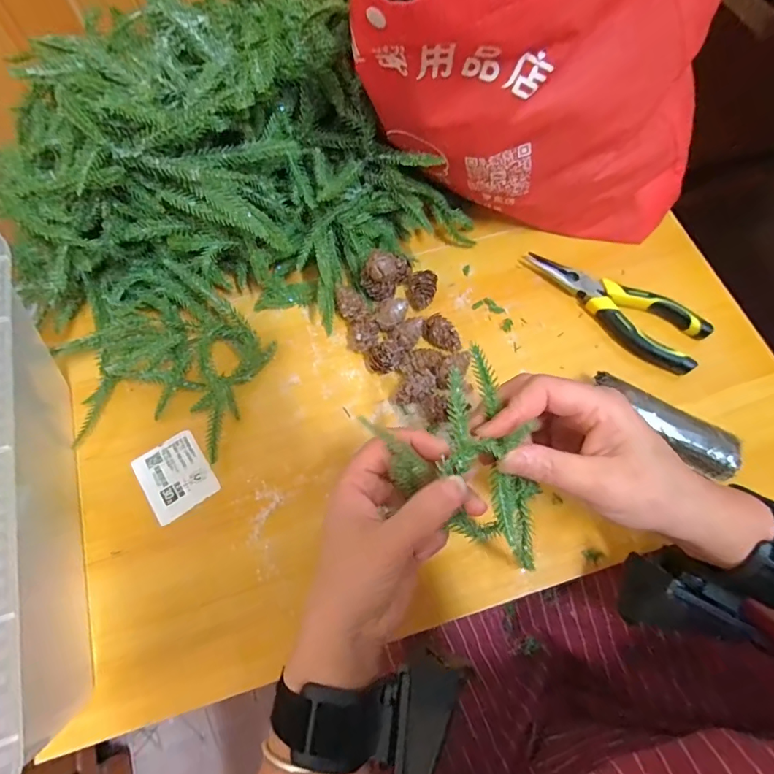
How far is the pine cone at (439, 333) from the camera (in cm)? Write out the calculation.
Opposite edges: (422, 333), (458, 334)
True size across the line of sight ≈ 3.0 cm
Size in pixels = √((458 - 422)² + (334 - 333)²) = 36 px
Focal length ≈ 460 px
Distance = focal length × true size / size in pixels = 460 × 3.0 / 36 = 38.3 cm
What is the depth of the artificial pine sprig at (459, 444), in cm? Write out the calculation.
Opposite edges: (473, 345), (529, 570)
True size across the line of sight ≈ 12.9 cm
Size in pixels = √((529 - 473)² + (570 - 345)²) = 232 px
Distance = focal length × true size / size in pixels = 460 × 12.9 / 232 = 25.6 cm
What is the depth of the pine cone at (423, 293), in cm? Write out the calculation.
Opposite edges: (421, 270), (421, 310)
True size across the line of sight ≈ 3.5 cm
Size in pixels = 310 - 270 = 40 px
Distance = focal length × true size / size in pixels = 460 × 3.5 / 40 = 40.2 cm
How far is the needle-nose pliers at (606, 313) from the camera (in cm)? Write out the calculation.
Opposite edges: (523, 257), (700, 340)
True size across the line of sight ≈ 16.8 cm
Size in pixels = √((700 - 523)² + (340 - 257)²) = 195 px
Distance = focal length × true size / size in pixels = 460 × 16.8 / 195 = 39.6 cm
